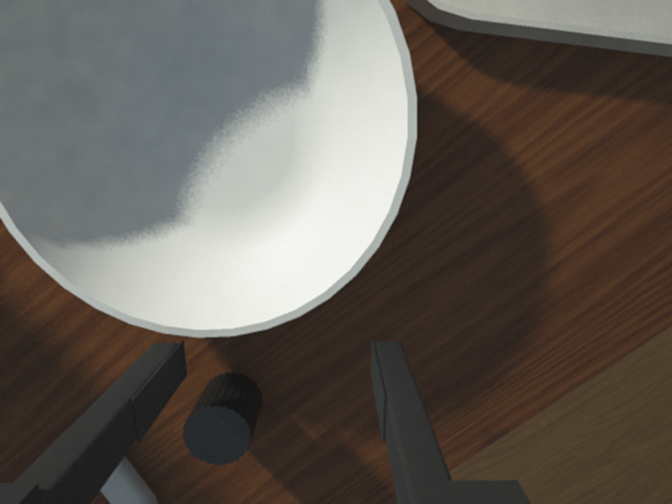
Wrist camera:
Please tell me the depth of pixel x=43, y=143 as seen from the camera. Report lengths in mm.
141

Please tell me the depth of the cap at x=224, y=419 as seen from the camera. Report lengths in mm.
159

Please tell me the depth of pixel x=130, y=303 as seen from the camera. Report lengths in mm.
143

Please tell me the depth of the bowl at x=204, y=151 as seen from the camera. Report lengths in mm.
156

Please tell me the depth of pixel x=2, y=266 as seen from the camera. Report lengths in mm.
171

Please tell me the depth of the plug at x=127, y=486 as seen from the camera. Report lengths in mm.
188

